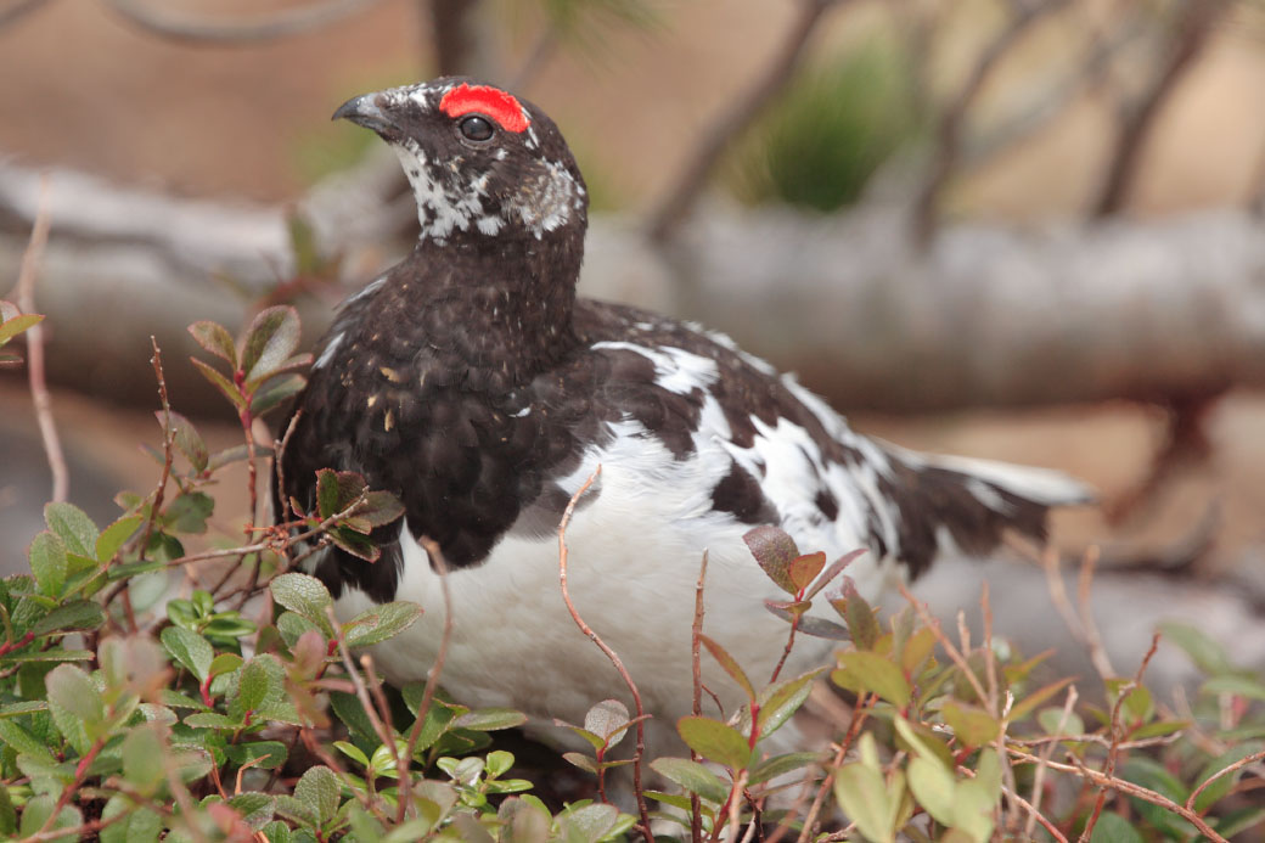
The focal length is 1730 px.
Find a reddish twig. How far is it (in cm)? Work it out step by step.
Pixel: (37, 344)
Edge pixels: (39, 180), (55, 499)
Size in pixels = √((55 - 39)² + (499 - 180)²) = 319 px
Real size ≈ 8.5 cm
Distance = focal length · real size / size in pixels = 1730 · 8.5 / 319 = 46.1 cm
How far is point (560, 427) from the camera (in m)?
0.43
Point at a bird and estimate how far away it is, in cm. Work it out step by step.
Pixel: (567, 419)
Edge pixels: (352, 299), (871, 596)
Size in pixels = √((871 - 352)² + (596 - 299)²) = 598 px
Real size ≈ 15.0 cm
Distance = focal length · real size / size in pixels = 1730 · 15.0 / 598 = 43.4 cm
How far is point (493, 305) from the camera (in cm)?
43.1
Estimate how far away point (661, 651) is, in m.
0.44
